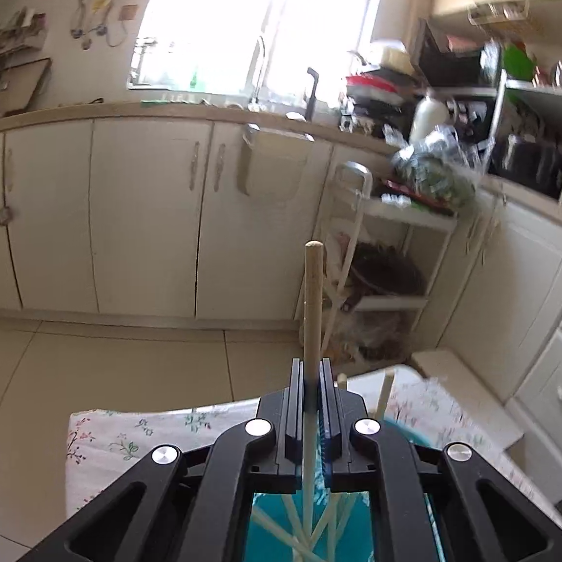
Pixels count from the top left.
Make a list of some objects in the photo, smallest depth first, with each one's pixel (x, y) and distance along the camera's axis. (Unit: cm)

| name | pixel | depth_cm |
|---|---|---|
| white rolling cart | [360, 199] | 69.7 |
| clear plastic bag | [428, 166] | 71.0 |
| white plastic bottle | [431, 112] | 88.1 |
| clear plastic bag | [365, 329] | 96.7 |

